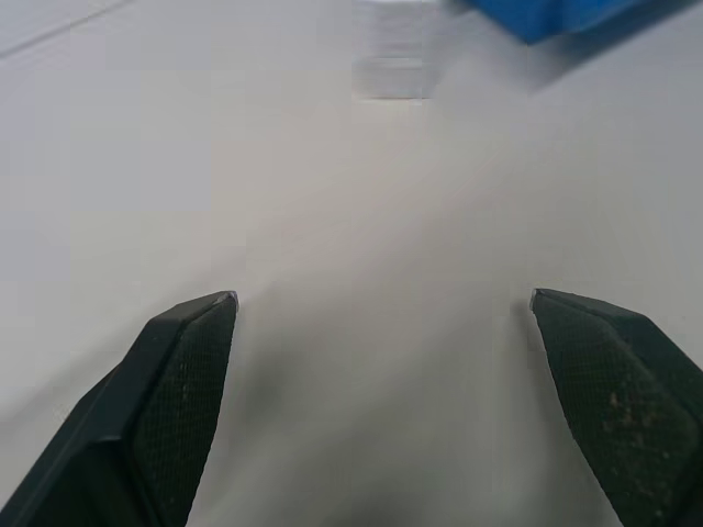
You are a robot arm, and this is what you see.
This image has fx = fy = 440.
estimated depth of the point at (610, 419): 70 millimetres
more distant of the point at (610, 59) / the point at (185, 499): The point at (610, 59)
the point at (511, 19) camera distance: 155 millimetres
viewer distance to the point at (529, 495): 88 millimetres
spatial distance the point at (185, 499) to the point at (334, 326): 52 millimetres
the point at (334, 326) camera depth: 111 millimetres
